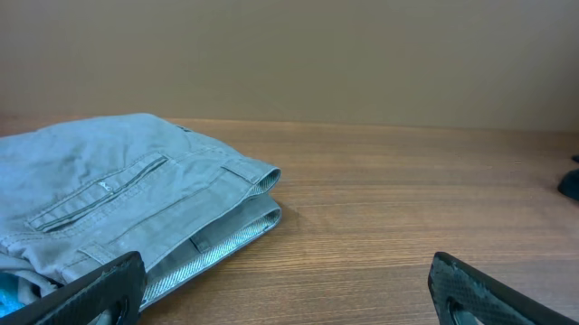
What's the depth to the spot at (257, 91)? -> About 0.591 m
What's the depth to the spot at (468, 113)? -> About 0.673 m
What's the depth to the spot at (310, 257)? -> About 0.326 m
